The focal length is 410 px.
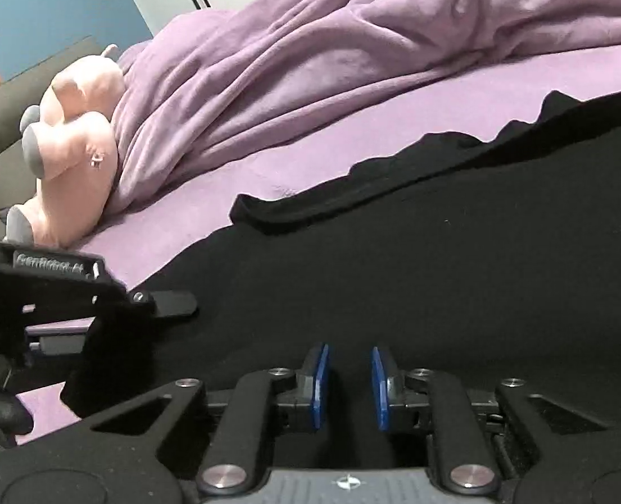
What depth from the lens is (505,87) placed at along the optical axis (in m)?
0.362

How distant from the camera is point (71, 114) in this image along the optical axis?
675 millimetres

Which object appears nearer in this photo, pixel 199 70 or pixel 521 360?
pixel 521 360

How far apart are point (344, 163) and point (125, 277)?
27.0cm

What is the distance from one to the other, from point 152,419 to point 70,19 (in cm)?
231.3

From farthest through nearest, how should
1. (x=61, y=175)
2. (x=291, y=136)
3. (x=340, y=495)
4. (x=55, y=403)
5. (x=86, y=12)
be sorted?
(x=86, y=12), (x=61, y=175), (x=291, y=136), (x=55, y=403), (x=340, y=495)

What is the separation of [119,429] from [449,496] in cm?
6.2

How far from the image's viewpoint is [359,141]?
42.0cm

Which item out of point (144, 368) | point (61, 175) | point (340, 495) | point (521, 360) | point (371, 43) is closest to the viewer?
point (340, 495)

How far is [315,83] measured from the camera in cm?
50.1

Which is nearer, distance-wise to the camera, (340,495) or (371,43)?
(340,495)

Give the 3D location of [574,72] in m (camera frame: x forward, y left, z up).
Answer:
(0.321, -0.251, 0.176)

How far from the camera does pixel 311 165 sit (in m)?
0.432

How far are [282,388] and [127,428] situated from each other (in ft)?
0.125

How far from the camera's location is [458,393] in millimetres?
84

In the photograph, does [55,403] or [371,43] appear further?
[371,43]

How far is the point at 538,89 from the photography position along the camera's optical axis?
0.329m

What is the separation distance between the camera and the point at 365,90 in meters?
0.483

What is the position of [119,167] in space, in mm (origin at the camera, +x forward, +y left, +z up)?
(703, 350, 153)

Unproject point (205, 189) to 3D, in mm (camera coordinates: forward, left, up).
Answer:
(546, 141, 83)

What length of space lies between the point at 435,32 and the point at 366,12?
9.1cm

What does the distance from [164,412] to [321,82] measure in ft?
1.604

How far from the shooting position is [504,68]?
40.0 centimetres
